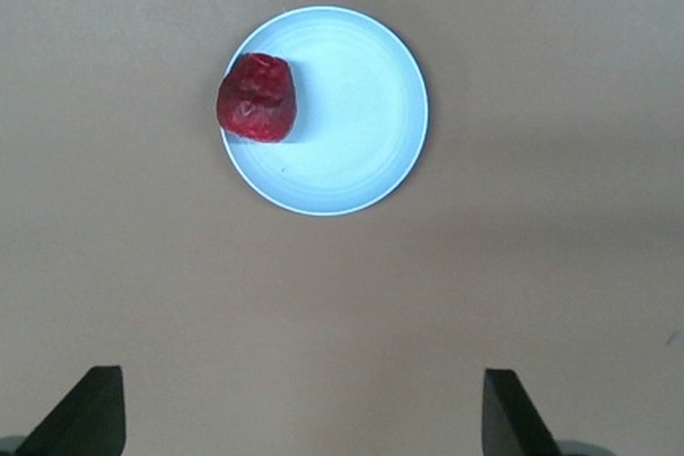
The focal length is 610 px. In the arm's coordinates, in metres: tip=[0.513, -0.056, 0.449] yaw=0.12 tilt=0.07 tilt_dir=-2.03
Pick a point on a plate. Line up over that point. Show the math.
Plate: at (353, 145)
Where the gripper would land: (348, 173)
Offset right in the picture ≈ 0.005 m
Offset up in the picture ≈ 0.027 m
Picture right, in the arm's axes = (cos(yaw), sin(yaw)) = (cos(0.12), sin(0.12)) = (0.993, 0.120)
Picture up, in the arm's axes = (-sin(yaw), cos(yaw)) = (-0.120, 0.993)
Move = offset right * picture right + offset up * picture up = 0.005 * (0.993, 0.120) + 0.027 * (-0.120, 0.993) = (0.002, 0.027) m
Goal = tip + move = (0.513, -0.056) + (0.002, 0.027) = (0.515, -0.029) m
Distance to move = sqrt(0.002^2 + 0.027^2) = 0.027 m
Lined up before moving (within 0.02 m)? 0.027 >= 0.02, so no
